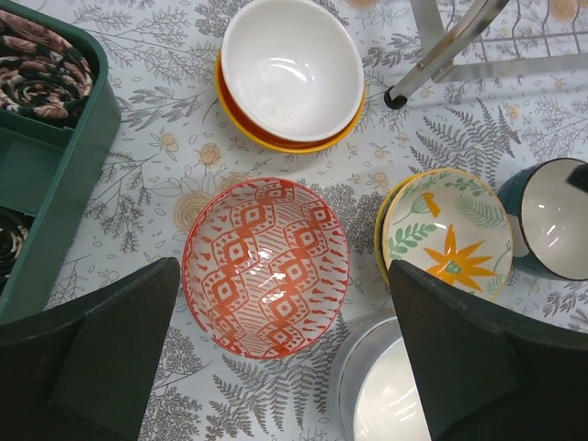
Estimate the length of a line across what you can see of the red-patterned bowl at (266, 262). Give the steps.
Real size ≈ 11.6 cm
Edges: (265, 178), (265, 357)
Size in the image = 357 - 178 = 179 px
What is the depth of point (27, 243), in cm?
21.0
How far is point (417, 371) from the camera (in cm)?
11.8
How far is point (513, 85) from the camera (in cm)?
40.1
